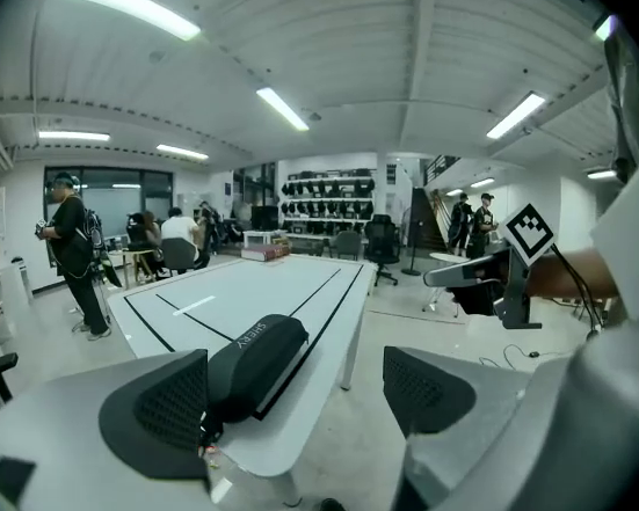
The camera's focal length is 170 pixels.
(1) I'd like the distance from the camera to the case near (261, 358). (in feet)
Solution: 0.5 feet
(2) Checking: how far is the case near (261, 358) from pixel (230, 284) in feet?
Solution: 1.2 feet
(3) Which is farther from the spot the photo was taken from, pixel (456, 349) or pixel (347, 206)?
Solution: pixel (347, 206)
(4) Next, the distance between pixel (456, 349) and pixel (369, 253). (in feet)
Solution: 6.7 feet
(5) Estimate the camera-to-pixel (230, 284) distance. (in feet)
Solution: 1.5 feet
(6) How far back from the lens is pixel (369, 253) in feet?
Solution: 9.9 feet
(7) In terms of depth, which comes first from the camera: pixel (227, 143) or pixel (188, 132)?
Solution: pixel (188, 132)
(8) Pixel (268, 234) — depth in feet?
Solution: 9.7 feet
